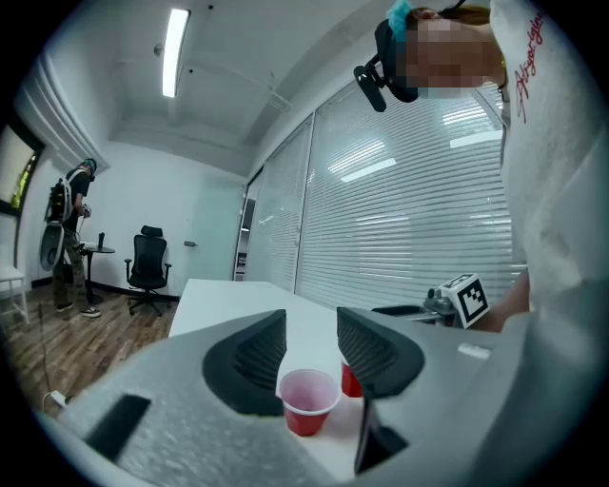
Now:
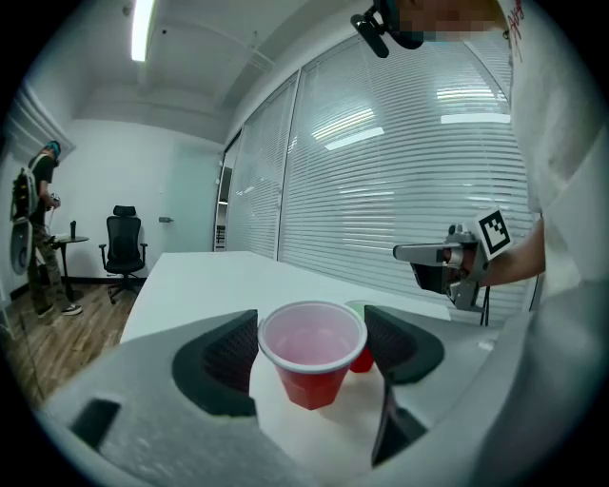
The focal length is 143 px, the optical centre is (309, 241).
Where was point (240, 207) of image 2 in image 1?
[261, 235]
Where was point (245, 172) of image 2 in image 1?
[267, 203]
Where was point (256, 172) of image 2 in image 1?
[277, 203]
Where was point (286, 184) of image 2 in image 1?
[305, 214]
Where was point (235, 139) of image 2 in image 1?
[258, 174]
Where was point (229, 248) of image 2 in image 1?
[250, 275]
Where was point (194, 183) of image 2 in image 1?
[219, 210]
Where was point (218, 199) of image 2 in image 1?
[241, 227]
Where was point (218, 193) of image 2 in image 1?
[241, 222]
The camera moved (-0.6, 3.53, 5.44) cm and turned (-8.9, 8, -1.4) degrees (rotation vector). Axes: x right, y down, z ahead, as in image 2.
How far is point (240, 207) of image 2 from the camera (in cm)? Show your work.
Same point in image 1: (261, 235)
Lens distortion: small
Corrected for the turn = (261, 235) rotated by (8.9, -8, 1.4) degrees = (237, 210)
Shift in x = 237 − 240 = -3 px, too small to triangulate
Estimated depth ≈ 129.0 cm
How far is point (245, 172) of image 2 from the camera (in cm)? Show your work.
Same point in image 1: (267, 203)
Lens distortion: too large to triangulate
Estimated depth ≈ 127.1 cm
